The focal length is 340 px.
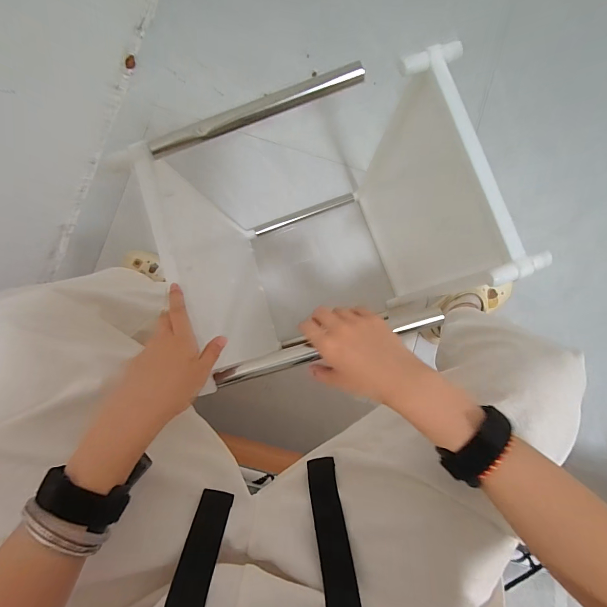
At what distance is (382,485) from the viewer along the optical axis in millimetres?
360

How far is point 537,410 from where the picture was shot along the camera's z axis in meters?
0.353

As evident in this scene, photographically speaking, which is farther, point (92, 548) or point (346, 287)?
point (346, 287)

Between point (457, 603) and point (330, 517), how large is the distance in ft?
0.413

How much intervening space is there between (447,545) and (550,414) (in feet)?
0.551

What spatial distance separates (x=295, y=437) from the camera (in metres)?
0.788

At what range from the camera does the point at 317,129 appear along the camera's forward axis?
832mm

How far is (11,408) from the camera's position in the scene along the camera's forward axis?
0.326 meters

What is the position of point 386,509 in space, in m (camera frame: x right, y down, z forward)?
(0.084, 0.208, 0.345)

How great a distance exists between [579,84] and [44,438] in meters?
1.431

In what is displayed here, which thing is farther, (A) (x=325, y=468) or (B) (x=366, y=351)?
(A) (x=325, y=468)

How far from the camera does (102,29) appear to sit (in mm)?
793

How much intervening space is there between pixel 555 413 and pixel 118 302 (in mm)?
541

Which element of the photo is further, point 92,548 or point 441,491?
point 441,491

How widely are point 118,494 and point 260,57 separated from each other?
1004 millimetres

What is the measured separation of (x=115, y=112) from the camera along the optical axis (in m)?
0.847

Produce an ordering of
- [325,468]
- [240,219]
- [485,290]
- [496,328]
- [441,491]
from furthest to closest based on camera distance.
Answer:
[240,219]
[485,290]
[496,328]
[325,468]
[441,491]

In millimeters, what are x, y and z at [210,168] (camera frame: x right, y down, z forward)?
(-217, -315, 797)

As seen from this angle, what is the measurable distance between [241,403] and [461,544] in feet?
1.811

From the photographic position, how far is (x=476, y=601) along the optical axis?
1.019ft

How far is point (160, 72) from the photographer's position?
864 mm

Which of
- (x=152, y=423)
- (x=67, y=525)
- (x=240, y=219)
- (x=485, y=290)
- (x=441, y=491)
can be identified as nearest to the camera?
(x=67, y=525)

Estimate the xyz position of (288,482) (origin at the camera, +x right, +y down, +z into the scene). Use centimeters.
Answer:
(-1.6, 19.8, 37.7)
